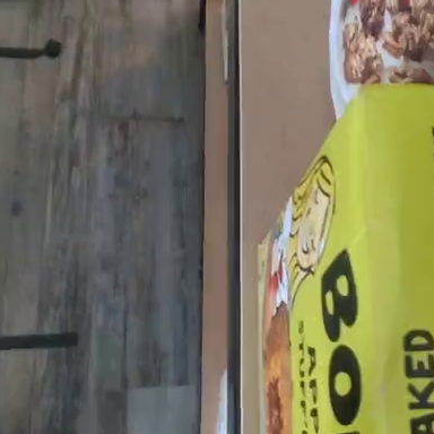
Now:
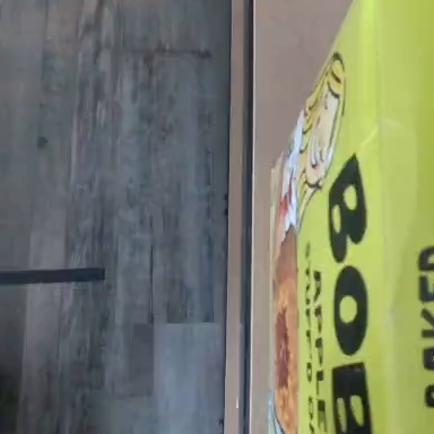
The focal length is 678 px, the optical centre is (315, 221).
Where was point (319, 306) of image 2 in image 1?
[314, 380]
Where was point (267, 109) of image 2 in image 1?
[253, 190]
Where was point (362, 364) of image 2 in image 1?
[357, 433]
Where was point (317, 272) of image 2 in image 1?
[311, 348]
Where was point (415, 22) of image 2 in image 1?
[394, 140]
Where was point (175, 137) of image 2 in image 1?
[150, 201]
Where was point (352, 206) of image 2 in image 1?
[344, 293]
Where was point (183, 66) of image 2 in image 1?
[158, 132]
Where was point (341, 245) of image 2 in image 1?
[335, 327]
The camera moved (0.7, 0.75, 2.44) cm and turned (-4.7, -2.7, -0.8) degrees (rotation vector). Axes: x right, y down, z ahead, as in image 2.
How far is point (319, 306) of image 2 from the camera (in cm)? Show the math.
In image 1: (314, 380)
Lens distortion: small
Corrected for the turn = (314, 380) rotated by (4.7, 2.7, 0.8) degrees = (344, 323)
Shift in x = 344 − 319 = 25 px
Pixels from centre = 344 − 315 = 29 px
Depth = (focal length × move right − pixels from centre × move ahead) / shift = (678 × 0.7 − 29 × 2.44) / 25 = (474.6 − 70.76) / 25 = 403.84 / 25 = 16.2 cm
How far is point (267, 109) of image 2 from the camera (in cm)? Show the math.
In image 1: (253, 190)
Lens distortion: small
Corrected for the turn = (253, 190) rotated by (4.7, 2.7, 0.8) degrees = (286, 133)
Shift in y = 133 − 109 = 24 px
Pixels from centre = 133 − 221 = -88 px
Depth = (focal length × move down − pixels from centre × move ahead) / shift = (678 × 0.75 − (-88) × 2.44) / 24 = (508.5 − (-214.72)) / 24 = 723.22 / 24 = 30.1 cm
